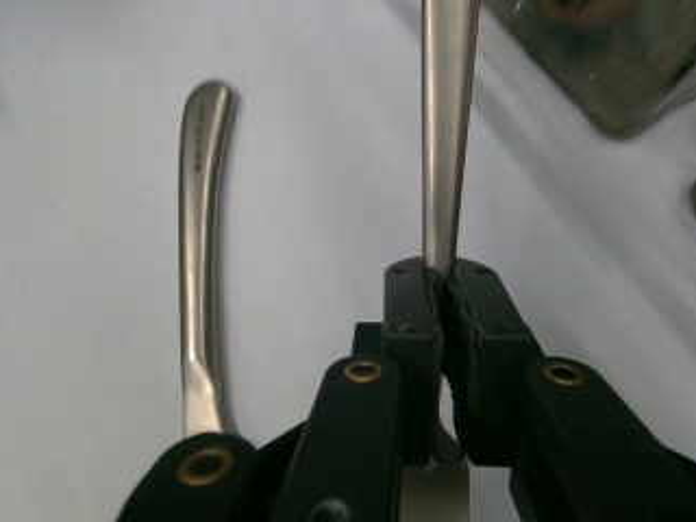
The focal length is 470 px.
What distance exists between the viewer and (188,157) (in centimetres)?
17.4

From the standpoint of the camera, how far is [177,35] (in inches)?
7.83

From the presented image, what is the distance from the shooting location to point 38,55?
207mm

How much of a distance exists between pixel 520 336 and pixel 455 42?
0.048 m

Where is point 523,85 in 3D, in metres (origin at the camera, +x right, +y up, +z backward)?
(0.064, 0.064, -0.168)

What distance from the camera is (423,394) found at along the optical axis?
2.86 inches

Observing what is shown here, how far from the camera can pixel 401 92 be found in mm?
175

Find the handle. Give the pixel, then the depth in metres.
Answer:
(446, 131), 0.078 metres

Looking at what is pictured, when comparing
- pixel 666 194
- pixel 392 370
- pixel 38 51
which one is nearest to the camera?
pixel 392 370

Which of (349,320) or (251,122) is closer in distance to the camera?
(349,320)

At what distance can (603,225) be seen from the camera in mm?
149

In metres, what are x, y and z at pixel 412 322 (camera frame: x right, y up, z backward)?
(0.010, -0.010, -0.076)

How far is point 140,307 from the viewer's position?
0.165 meters

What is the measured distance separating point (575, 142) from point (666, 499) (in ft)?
0.460

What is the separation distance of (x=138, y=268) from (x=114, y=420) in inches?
1.97

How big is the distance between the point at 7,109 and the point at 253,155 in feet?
0.350

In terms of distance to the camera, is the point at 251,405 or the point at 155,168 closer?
the point at 251,405

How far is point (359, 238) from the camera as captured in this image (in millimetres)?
160
